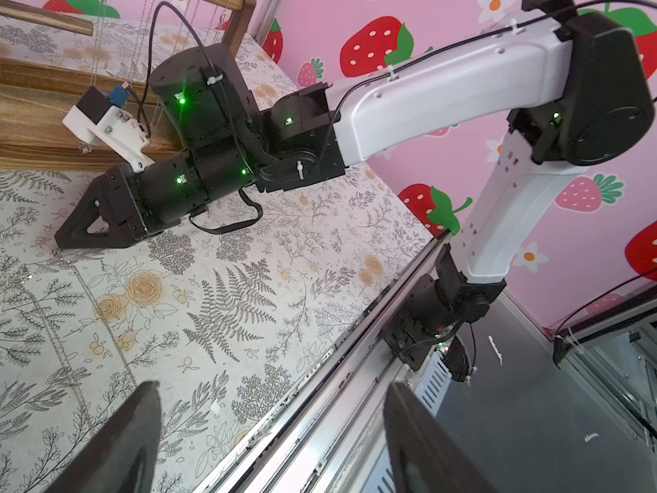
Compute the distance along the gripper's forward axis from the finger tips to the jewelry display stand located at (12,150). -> 307 mm
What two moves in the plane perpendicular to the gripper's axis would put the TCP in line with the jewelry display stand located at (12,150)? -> left 301 mm; down 43 mm
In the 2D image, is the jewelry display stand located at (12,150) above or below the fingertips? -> above
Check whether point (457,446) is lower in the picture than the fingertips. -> yes
